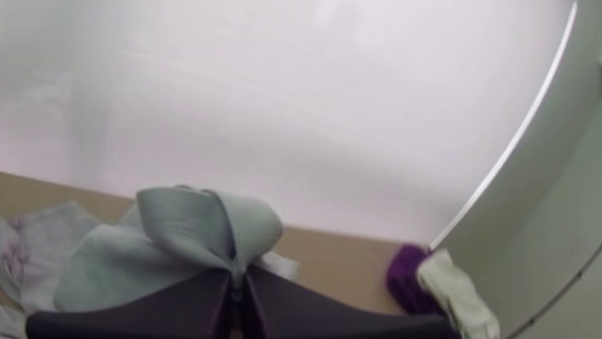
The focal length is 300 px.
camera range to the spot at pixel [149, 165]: 23 inches
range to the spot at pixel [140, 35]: 17 inches
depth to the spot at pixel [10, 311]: 8 inches
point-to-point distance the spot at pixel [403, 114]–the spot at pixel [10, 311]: 34 inches
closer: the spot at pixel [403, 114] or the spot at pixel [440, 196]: the spot at pixel [403, 114]
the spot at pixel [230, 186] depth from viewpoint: 27 inches
